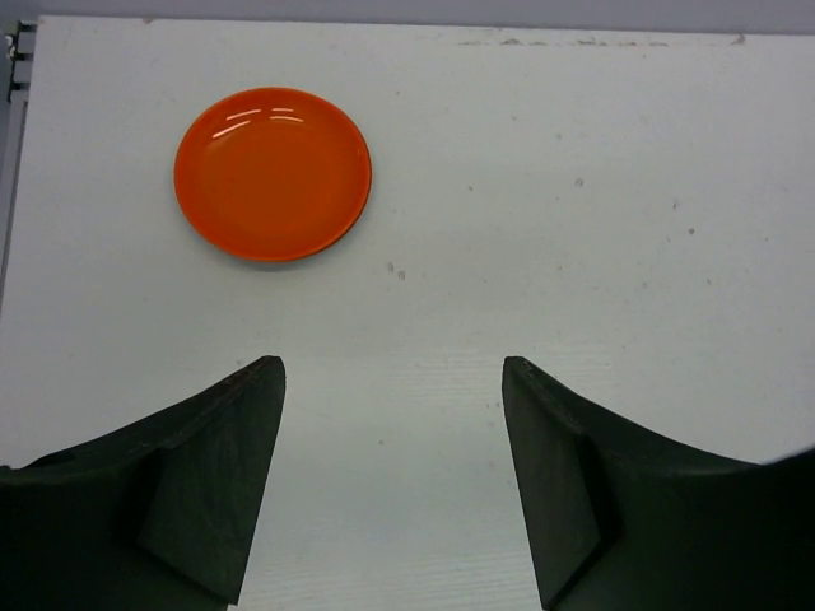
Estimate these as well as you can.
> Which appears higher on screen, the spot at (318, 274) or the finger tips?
the spot at (318, 274)
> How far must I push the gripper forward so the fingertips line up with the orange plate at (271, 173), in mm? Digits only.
259
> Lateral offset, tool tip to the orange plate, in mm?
left by 107
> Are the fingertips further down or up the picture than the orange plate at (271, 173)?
down
